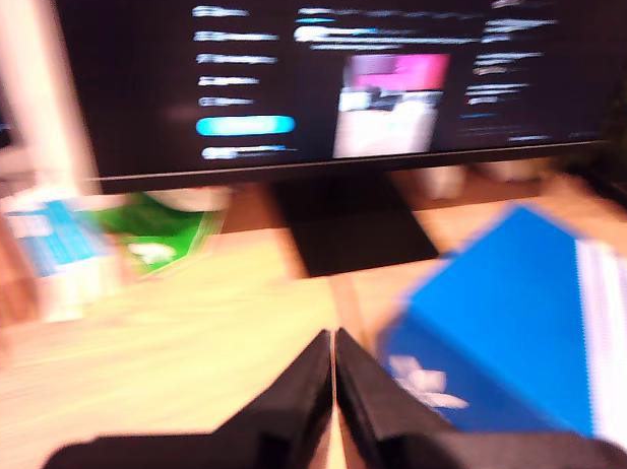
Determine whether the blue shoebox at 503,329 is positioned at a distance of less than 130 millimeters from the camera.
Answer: no
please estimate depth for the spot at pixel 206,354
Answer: That's 416 millimeters.
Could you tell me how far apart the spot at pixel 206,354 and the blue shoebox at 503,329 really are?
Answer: Close to 253 millimeters.
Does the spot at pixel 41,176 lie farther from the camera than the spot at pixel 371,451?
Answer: yes
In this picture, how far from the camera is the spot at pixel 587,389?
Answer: About 293 millimeters from the camera.
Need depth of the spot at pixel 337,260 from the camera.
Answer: Maybe 518 millimeters.
